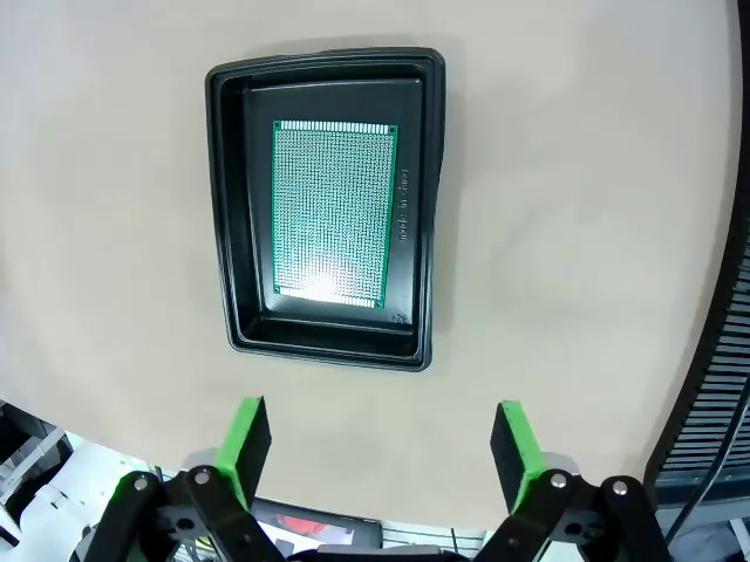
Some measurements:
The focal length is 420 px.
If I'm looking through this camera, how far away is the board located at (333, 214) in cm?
Somewhere near 26.2 centimetres.

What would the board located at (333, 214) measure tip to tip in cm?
It comes to about 11.8 centimetres.

